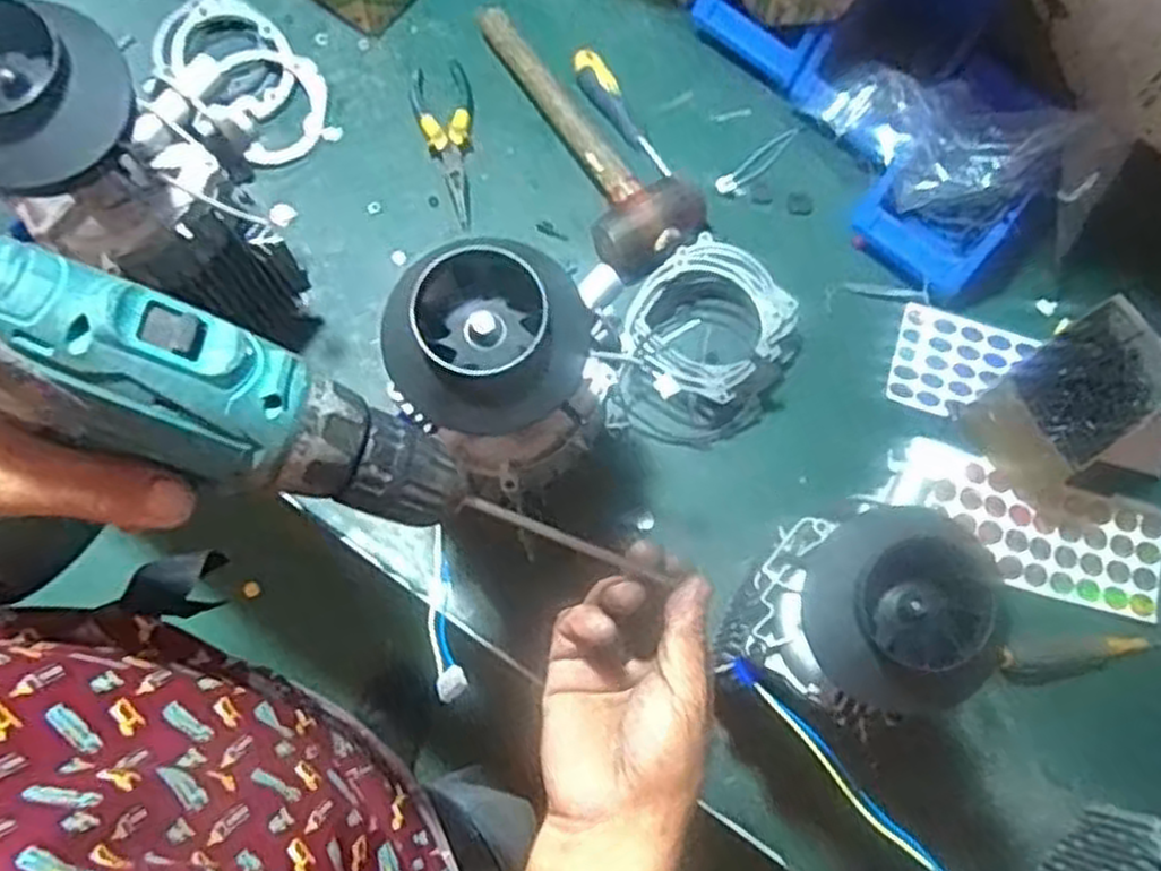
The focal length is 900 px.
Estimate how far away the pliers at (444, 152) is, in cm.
82.6
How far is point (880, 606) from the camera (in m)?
0.457
